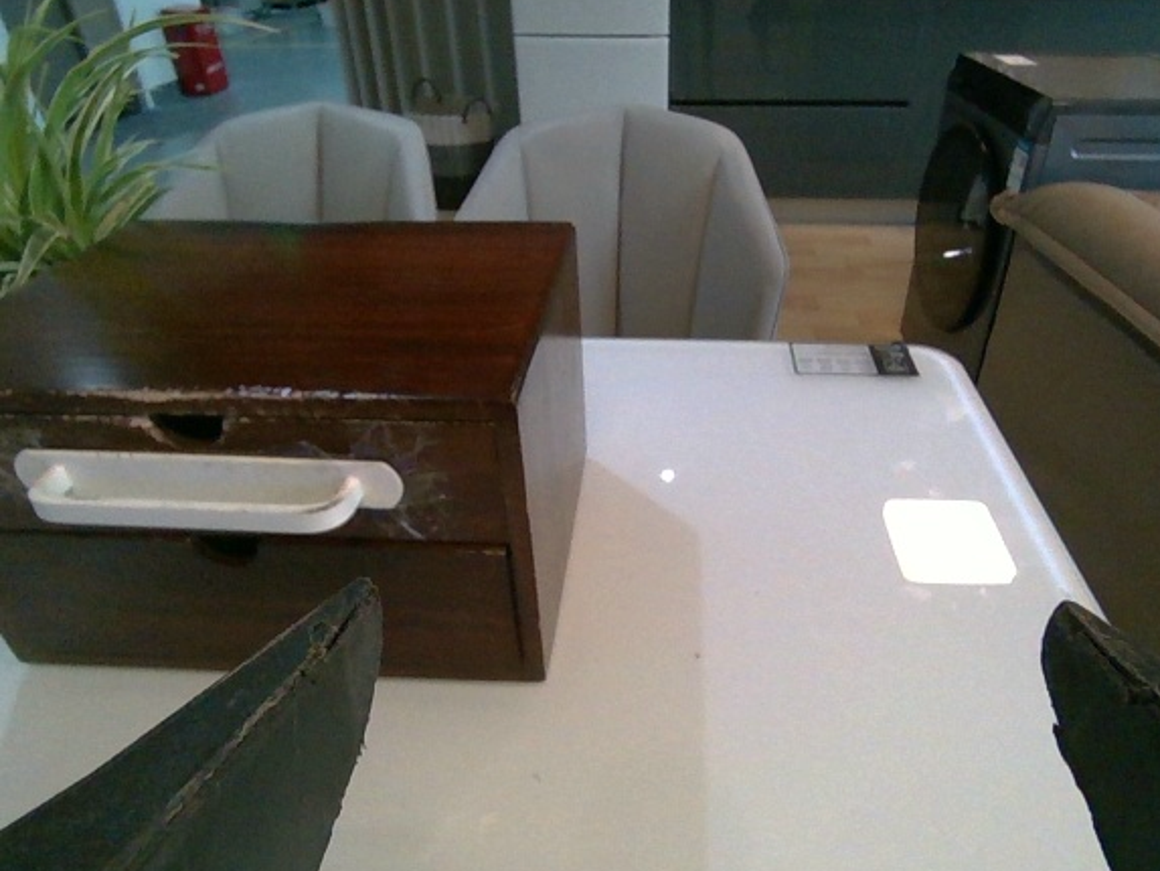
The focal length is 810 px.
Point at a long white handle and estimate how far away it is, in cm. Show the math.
Location: (173, 491)
Edges: (26, 486), (398, 500)
Apparent size = sqrt((398 - 26)**2 + (500 - 486)**2) = 372 px
Real size ~ 18.5 cm
Distance = focal length * real size / apparent size = 810 * 18.5 / 372 = 40.3 cm
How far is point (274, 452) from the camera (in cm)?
41.6
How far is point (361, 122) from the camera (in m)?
1.24
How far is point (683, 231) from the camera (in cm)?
121.6
